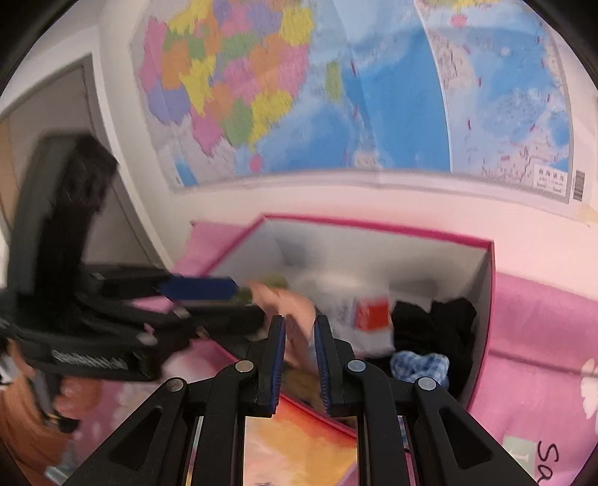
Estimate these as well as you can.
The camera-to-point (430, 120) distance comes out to 15cm.
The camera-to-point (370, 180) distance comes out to 23cm.
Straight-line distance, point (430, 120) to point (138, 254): 154cm.
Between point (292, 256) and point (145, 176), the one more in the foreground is point (292, 256).
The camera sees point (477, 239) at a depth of 15cm.
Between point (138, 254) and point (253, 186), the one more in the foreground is point (253, 186).
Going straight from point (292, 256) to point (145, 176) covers 90cm.
